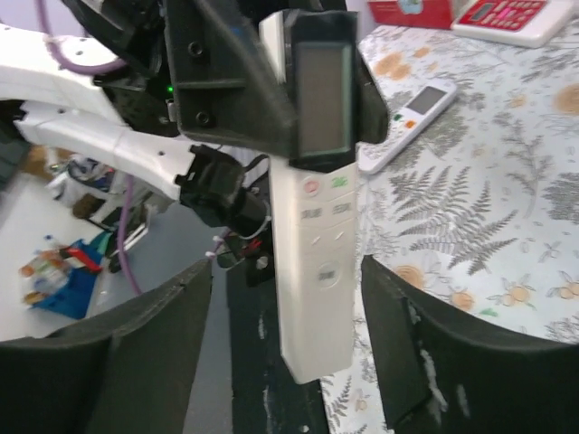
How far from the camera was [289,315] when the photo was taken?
0.509ft

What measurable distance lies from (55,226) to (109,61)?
2677mm

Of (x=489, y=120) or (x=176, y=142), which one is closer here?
(x=489, y=120)

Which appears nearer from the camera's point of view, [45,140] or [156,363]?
[156,363]

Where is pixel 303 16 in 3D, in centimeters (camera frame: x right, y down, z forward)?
(0.4, -6.5, 11.2)

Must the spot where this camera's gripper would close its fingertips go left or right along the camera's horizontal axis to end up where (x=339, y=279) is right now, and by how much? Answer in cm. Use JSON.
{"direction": "right", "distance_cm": 2.2}

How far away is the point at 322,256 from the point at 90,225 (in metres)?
2.953

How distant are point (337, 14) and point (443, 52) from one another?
1.431ft

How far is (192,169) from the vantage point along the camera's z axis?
0.434m

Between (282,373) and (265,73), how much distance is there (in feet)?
1.128

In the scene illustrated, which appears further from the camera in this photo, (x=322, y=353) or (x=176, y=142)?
(x=176, y=142)

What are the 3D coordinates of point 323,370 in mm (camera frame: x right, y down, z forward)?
(15, 69, 163)

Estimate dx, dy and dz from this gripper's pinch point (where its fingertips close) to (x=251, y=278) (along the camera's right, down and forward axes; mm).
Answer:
(-52, 61, 343)

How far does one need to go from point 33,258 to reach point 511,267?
279.0 centimetres

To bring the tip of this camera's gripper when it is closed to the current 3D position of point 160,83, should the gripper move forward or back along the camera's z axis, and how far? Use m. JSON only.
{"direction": "forward", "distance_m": 0.123}

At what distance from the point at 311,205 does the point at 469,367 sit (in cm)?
8.2

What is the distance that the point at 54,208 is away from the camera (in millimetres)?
2527

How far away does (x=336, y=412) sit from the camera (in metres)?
0.326

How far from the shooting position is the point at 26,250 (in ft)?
7.646

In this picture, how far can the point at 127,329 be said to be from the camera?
0.076m

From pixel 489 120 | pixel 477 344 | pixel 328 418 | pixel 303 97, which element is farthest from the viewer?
pixel 489 120

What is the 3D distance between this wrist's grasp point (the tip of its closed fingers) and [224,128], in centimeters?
6.7

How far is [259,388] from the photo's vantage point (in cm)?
39.6

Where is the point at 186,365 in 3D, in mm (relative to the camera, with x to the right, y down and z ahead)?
(-33, 46, 112)

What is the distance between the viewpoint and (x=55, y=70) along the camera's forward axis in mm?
302

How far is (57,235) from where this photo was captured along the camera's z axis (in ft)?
8.163

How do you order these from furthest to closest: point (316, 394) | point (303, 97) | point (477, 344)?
point (316, 394), point (303, 97), point (477, 344)
